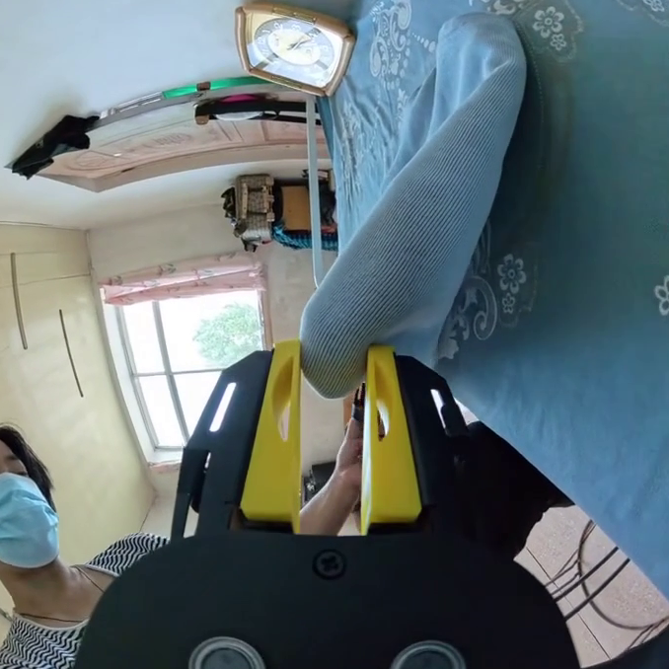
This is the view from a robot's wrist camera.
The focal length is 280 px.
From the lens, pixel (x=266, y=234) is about 280.2 centimetres away.
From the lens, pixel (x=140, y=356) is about 388.6 centimetres away.
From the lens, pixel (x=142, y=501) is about 362.6 centimetres away.
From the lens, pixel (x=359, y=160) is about 81.7 centimetres away.
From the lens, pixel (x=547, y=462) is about 20.4 centimetres away.
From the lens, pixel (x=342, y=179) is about 104.2 centimetres away.
